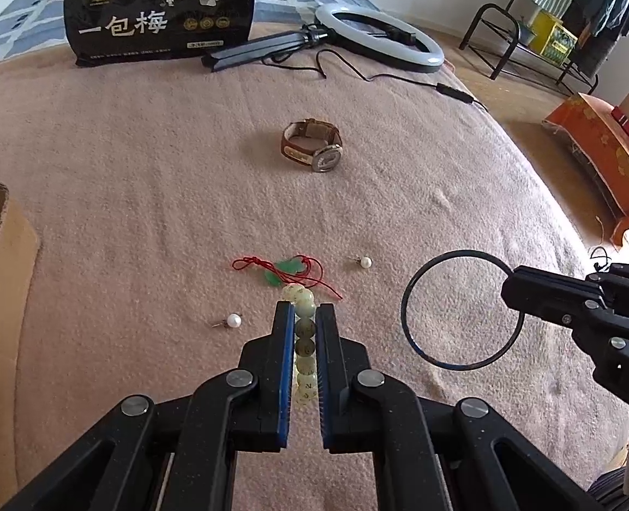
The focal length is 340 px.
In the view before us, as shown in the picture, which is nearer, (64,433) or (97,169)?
(64,433)

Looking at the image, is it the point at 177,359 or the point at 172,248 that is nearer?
the point at 177,359

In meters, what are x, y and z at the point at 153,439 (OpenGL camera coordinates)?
(-0.037, -0.044, -0.064)

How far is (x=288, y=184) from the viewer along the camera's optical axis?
0.286m

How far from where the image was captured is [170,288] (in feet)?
0.702

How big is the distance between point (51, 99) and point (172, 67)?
15.6cm

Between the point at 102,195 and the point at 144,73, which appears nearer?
the point at 102,195

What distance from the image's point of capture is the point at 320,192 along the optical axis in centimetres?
29.1

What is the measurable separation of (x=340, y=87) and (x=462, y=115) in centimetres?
20.0

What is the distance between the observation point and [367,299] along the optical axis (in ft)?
0.821

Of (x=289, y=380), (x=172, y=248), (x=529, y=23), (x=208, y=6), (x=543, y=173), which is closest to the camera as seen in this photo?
(x=289, y=380)

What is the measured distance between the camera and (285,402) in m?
0.078

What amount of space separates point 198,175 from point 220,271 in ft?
0.299

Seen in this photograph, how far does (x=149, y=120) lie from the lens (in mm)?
283

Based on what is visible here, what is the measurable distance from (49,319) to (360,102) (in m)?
0.397

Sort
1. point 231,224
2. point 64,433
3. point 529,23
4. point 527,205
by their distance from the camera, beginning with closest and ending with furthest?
1. point 64,433
2. point 231,224
3. point 527,205
4. point 529,23

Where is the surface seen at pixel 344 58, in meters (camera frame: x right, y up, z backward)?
(0.047, 0.293, -0.440)

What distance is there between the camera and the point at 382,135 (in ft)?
1.182

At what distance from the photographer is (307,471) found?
0.179 m

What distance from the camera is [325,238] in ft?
0.880

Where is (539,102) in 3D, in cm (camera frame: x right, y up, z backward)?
(140.1, 90.2, -157.2)

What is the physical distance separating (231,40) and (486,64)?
1.884 meters

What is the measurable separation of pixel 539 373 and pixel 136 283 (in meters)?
0.355
